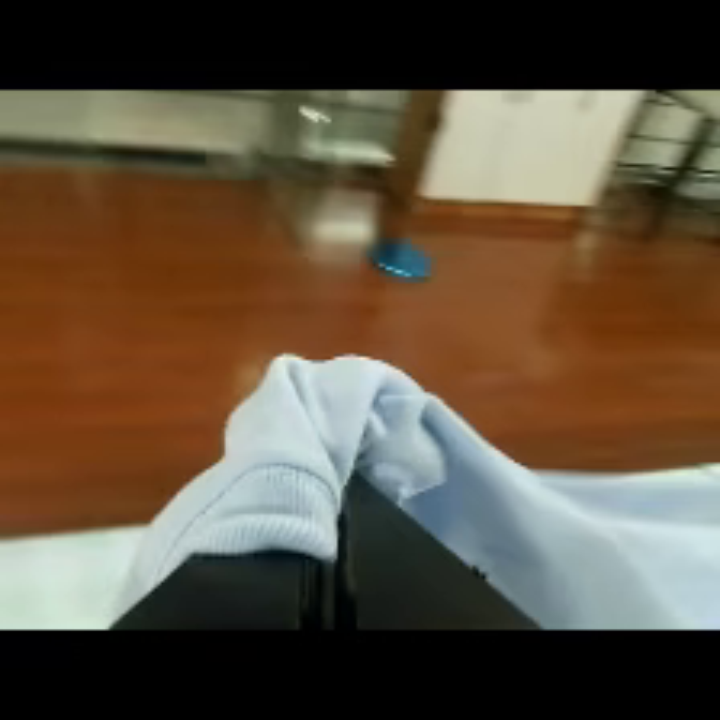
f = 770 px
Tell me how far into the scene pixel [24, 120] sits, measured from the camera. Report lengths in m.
1.6m

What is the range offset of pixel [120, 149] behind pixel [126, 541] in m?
0.9m

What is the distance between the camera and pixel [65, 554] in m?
0.8m

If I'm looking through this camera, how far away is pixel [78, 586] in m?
0.8m

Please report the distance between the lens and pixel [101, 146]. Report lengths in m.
1.7m

